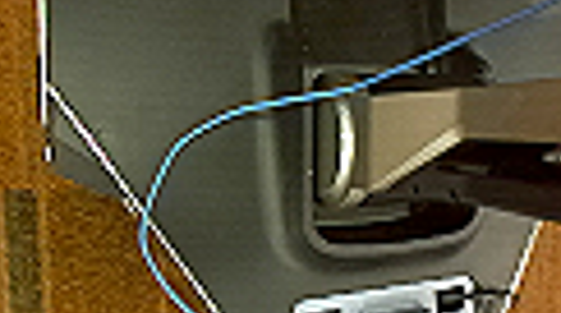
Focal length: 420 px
**From the camera, how far is pixel (x=177, y=39), in metres? No need to be exact. Answer in a sentence.**
That's 0.38 m.

**checking depth order, pixel (x=443, y=20) or pixel (x=108, y=6) nearer the camera? Tell me briefly.**
Pixel (x=108, y=6).

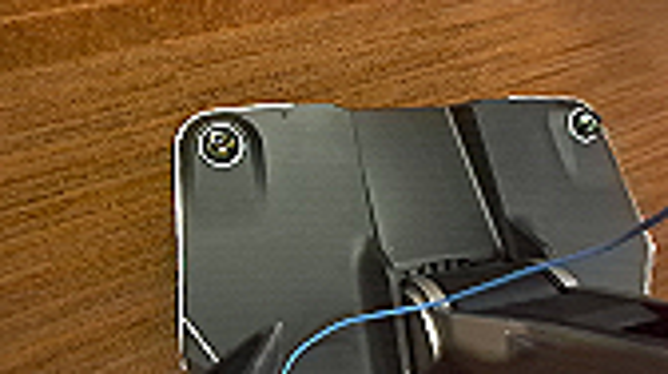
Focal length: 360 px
**From the camera, how far is pixel (x=335, y=324), in metres? No need to be exact. Answer in a sentence.**
That's 0.40 m.

**checking depth order, the wooden floor seen at (x=89, y=200) or pixel (x=355, y=244) nearer the camera? Tell me briefly.**
Pixel (x=355, y=244).

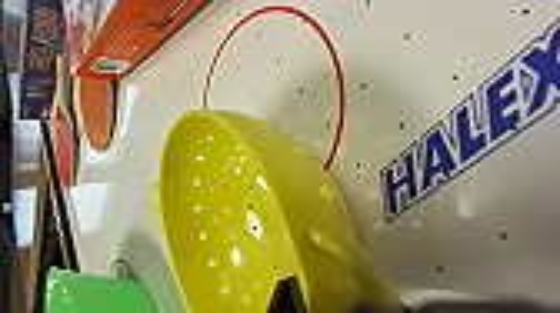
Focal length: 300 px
**From the camera, how far is the gaming table seen at (x=471, y=101), in metres? No need to be exact. Answer in a sentence.**
That's 0.11 m.

**checking depth order, pixel (x=101, y=124) or pixel (x=411, y=178) nearer the camera? Tell me briefly.**
Pixel (x=411, y=178).

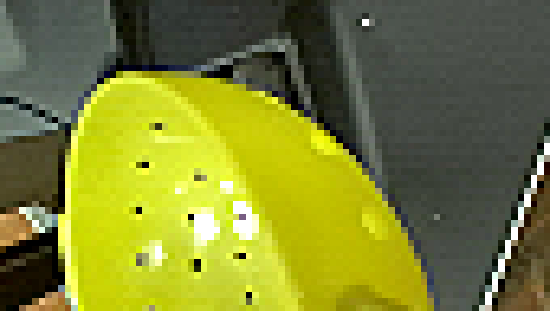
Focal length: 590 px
**From the camera, how far is the yellow perforated colander seen at (x=210, y=294), in metres? No need to be exact. Answer in a sentence.**
That's 0.20 m.

**checking depth order, pixel (x=423, y=178) or pixel (x=139, y=42) nearer the camera? Tell me briefly.**
Pixel (x=423, y=178).

